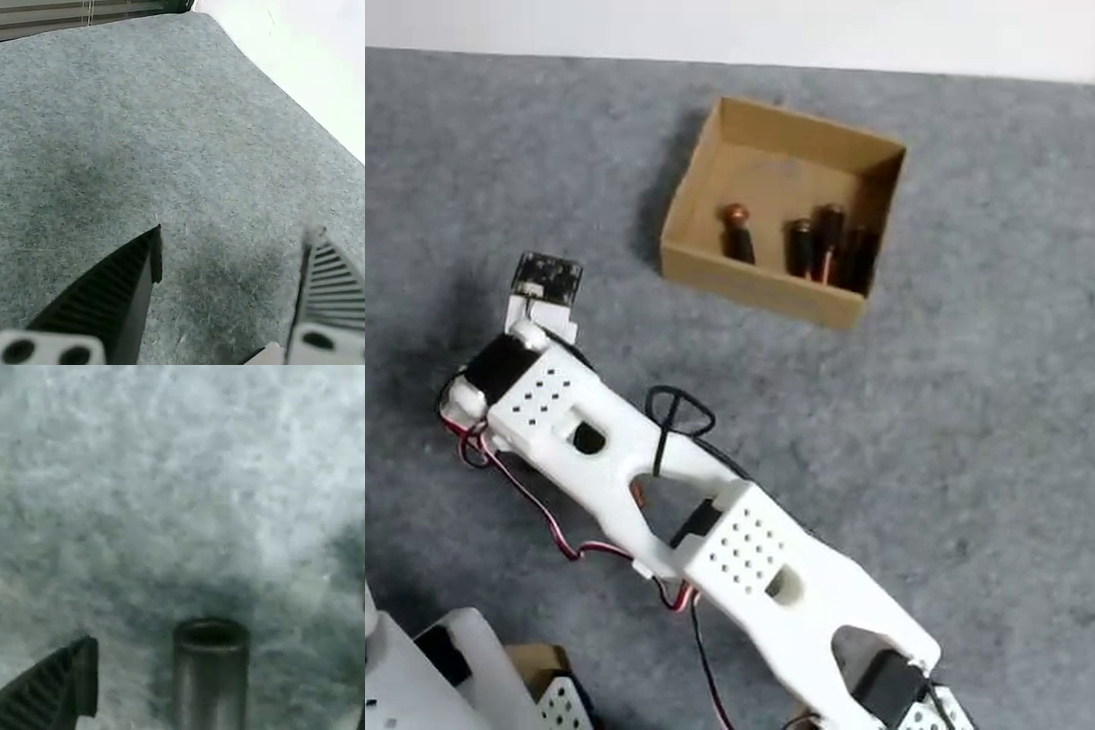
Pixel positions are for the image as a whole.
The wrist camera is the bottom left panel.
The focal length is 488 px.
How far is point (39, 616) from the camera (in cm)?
13.1
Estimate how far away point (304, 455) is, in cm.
10.6
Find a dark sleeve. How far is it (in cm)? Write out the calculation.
Pixel: (212, 694)
Edge pixels: (173, 696), (246, 696)
Size in pixels = 246 - 173 = 73 px
Real size ≈ 1.7 cm
Depth = focal length * real size / size in pixels = 488 * 1.7 / 73 = 11.4 cm
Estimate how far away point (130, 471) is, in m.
0.114
